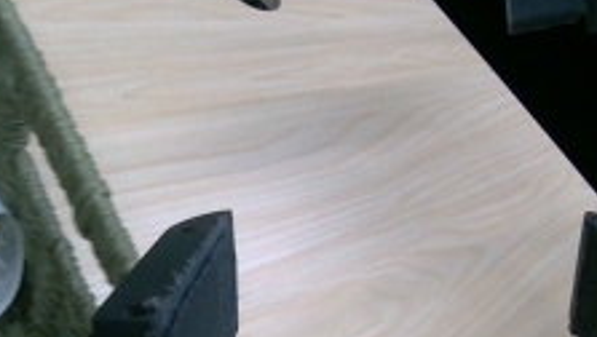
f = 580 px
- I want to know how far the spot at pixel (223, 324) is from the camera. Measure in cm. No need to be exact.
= 9
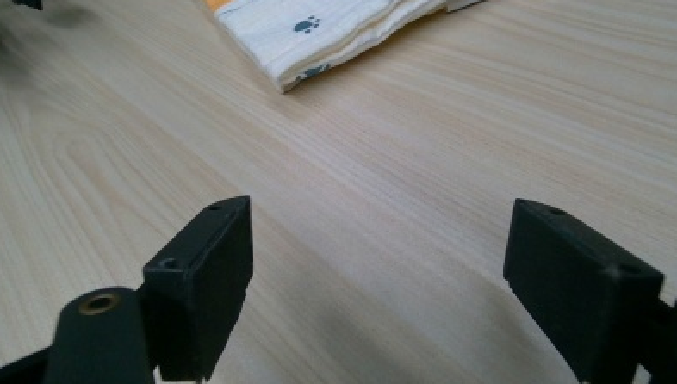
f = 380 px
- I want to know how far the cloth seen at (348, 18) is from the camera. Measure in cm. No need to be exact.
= 18
